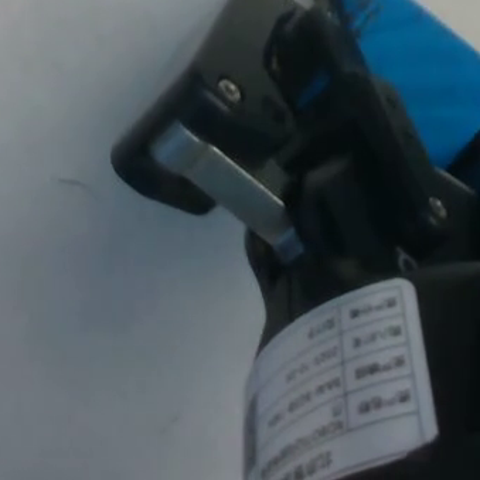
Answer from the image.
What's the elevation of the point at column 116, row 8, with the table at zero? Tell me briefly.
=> Its height is 0 mm.
